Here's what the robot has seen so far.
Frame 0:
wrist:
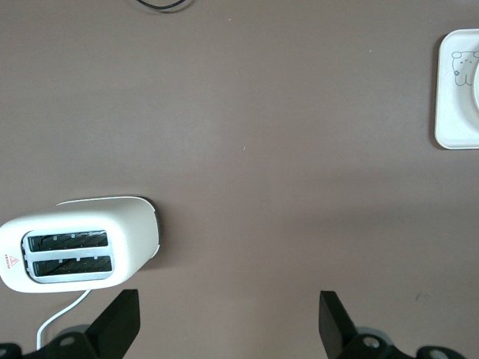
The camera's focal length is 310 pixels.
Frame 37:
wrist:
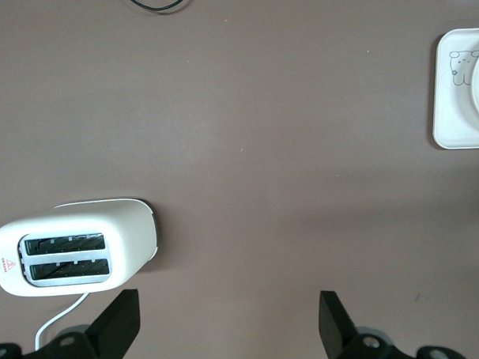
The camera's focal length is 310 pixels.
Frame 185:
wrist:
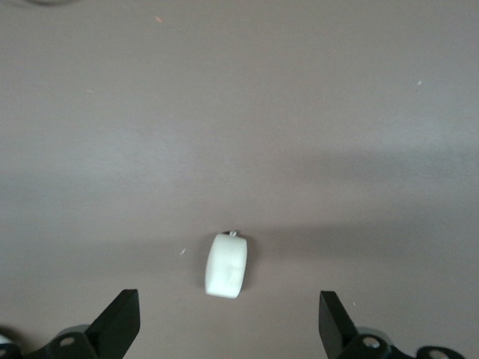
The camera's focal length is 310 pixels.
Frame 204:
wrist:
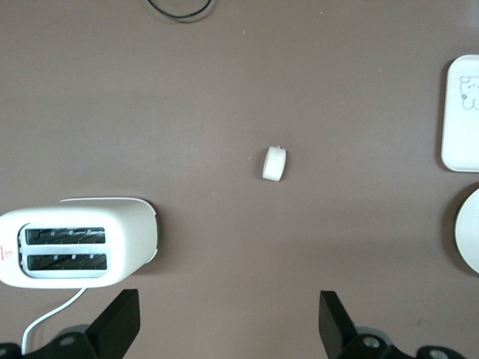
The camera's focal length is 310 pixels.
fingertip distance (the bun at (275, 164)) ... 43.1 cm.
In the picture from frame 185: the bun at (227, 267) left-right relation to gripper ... Left.
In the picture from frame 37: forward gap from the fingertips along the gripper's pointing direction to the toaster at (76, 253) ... 32.7 cm.
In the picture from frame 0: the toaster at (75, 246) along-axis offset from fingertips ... 33.5 cm.
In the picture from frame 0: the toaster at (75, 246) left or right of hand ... Left.
